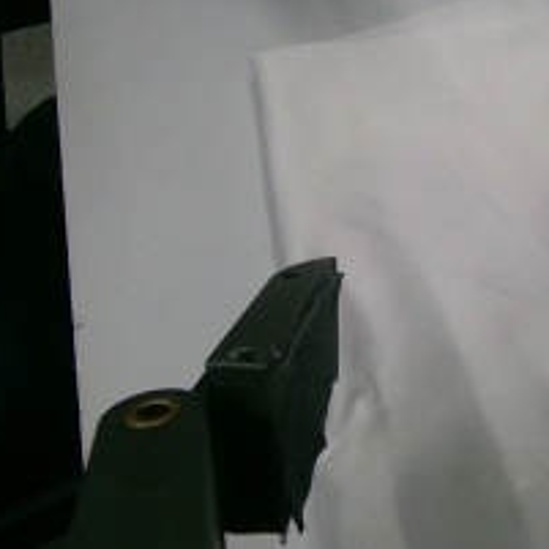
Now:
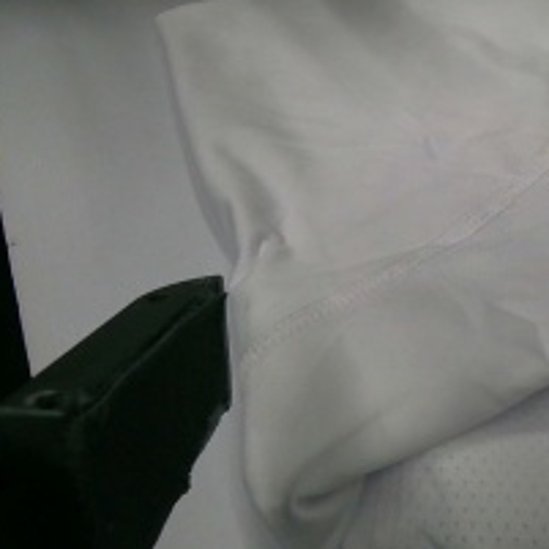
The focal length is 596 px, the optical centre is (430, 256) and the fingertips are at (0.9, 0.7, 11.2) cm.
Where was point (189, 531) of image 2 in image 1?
out of view
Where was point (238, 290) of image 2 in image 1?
[327, 471]
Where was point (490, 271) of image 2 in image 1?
out of view
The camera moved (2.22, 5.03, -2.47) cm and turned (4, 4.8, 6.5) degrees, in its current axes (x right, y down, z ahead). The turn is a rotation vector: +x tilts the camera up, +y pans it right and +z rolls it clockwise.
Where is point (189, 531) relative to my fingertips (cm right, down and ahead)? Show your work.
In image 1: out of view, so can't triangulate
Depth by eye ≈ 12.6 cm
Right of the camera = (x - centre x) * depth / focal length = (189 - 430) * 12.6 / 596 = -5.1 cm
Down from the camera = (y - centre y) * depth / focal length = (531 - 256) * 12.6 / 596 = 5.8 cm
From the fingertips = (right, down, depth) - fingertips = (-5.1, 5.8, 12.6) - (0.9, 0.7, 11.2) = (-6.0, 5.1, 1.4) cm
Between the fingers? no
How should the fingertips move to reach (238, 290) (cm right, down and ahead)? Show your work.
In image 1: (327, 471)
Lens distortion: small
With the camera's turn undone = (327, 471) rotated by (-4, -4.8, -6.5) degrees = (300, 537)
Shift in y = 537 - 290 = 247 px
Pixels from centre = 537 - 256 = 281 px
Depth = (focal length * move down - pixels from centre * move ahead) / shift = (596 * 5.03 - 281 * (-2.47)) / 247 = (2997.88 - (-694.07)) / 247 = 3691.95 / 247 = 14.9 cm
Right of the camera = (x - centre x) * depth / focal length = (238 - 430) * 14.9 / 596 = -4.8 cm
Down from the camera = (y - centre y) * depth / focal length = (290 - 256) * 14.9 / 596 = 0.9 cm
From the fingertips = (right, down, depth) - fingertips = (-4.8, 0.9, 14.9) - (0.9, 0.7, 11.2) = (-5.7, 0.2, 3.7) cm
Between the fingers? no
